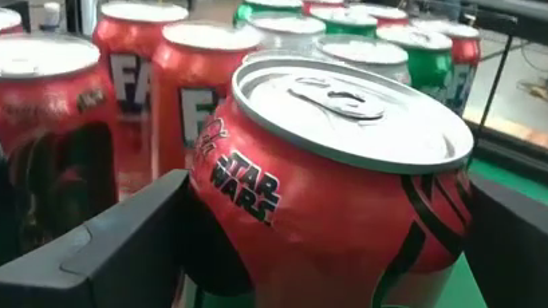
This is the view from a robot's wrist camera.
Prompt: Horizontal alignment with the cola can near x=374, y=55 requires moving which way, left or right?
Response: right

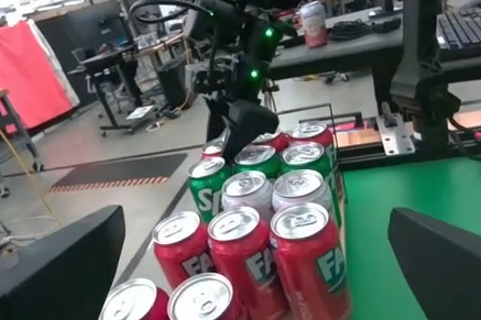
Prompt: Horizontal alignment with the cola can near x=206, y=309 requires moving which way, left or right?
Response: left

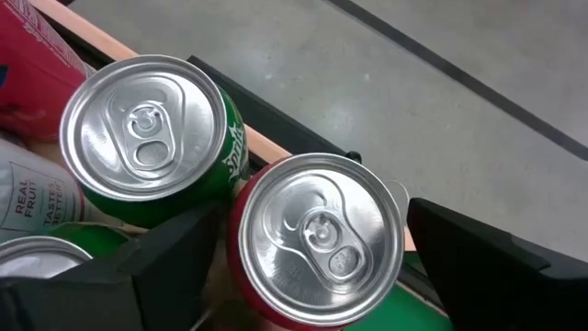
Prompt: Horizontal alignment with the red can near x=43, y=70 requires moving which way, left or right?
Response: left

